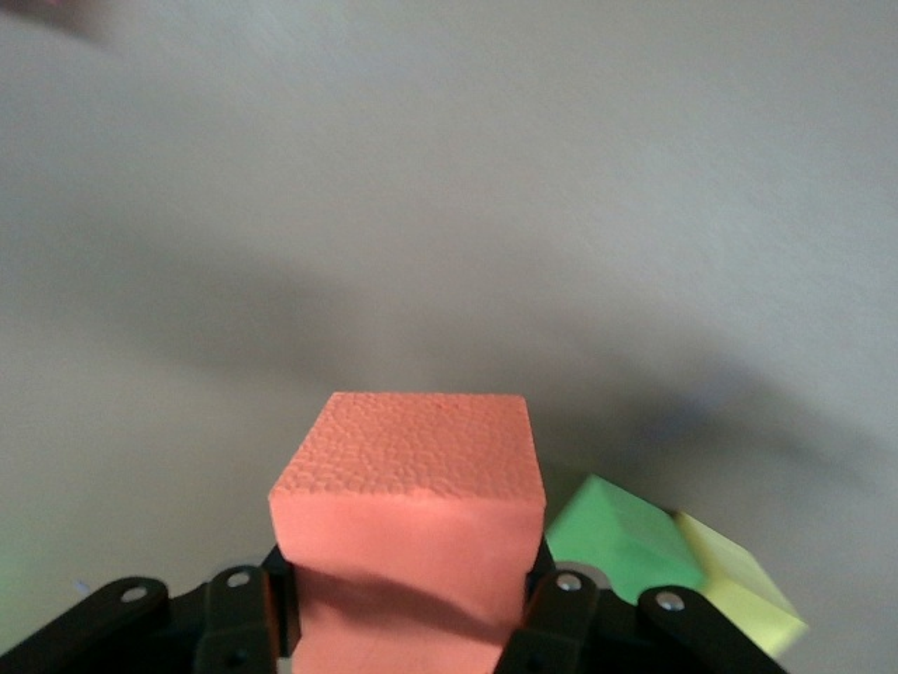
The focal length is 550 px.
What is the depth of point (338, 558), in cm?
12.2
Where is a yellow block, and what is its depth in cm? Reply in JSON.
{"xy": [744, 593], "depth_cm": 30.6}
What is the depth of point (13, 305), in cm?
30.6
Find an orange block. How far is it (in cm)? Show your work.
Location: (410, 497)
Edge pixels: (275, 533), (540, 533)
Size in the image = 540 − 275 = 265 px
True size ≈ 5.9 cm
Distance from the camera = focal length × true size / size in the image = 550 × 5.9 / 265 = 12.2 cm
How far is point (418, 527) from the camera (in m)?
0.12
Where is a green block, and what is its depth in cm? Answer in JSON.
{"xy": [609, 530], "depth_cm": 30.3}
